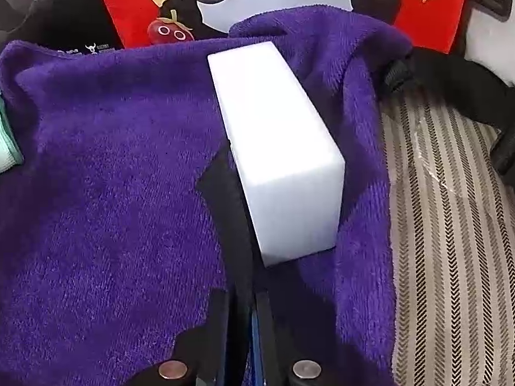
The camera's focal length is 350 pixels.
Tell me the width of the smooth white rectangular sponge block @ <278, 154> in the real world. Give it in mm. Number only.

30

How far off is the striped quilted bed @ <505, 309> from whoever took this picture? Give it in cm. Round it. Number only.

12

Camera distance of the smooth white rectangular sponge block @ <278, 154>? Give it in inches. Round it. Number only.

4

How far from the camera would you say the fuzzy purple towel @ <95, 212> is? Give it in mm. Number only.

169

